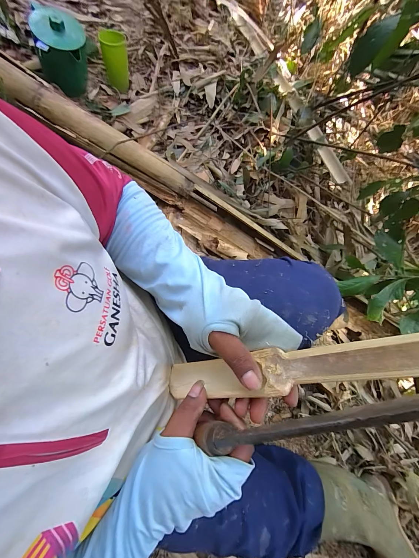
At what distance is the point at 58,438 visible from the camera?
17.4 centimetres

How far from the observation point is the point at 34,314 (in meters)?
0.164

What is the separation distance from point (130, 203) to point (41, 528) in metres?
0.311

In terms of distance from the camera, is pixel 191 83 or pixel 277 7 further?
pixel 277 7

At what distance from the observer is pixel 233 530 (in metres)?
0.405

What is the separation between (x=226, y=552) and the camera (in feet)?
1.361

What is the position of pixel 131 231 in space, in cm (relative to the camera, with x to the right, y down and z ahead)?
(-9.7, -5.9, 31.4)

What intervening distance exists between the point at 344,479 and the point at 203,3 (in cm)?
218.7

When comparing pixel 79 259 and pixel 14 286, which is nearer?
pixel 14 286

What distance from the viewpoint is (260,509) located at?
435mm

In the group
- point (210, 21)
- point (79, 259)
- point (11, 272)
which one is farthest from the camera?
point (210, 21)

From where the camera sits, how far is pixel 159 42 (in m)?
1.006

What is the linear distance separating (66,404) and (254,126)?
881 mm

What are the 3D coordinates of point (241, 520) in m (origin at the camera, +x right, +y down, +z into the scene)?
(0.054, 0.406, 0.414)

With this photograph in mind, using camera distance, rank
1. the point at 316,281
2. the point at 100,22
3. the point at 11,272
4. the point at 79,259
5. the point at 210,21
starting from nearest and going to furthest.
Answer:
the point at 11,272 → the point at 79,259 → the point at 316,281 → the point at 100,22 → the point at 210,21

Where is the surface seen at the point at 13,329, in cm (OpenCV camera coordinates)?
(-12.0, 3.1, 15.4)

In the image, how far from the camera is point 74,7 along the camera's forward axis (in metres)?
1.073

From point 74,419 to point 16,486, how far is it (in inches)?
1.72

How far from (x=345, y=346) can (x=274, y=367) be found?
0.213 feet

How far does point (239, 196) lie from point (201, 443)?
680mm

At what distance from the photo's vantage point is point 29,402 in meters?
0.161

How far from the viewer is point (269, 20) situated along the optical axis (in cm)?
184.9

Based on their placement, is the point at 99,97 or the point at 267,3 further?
the point at 267,3
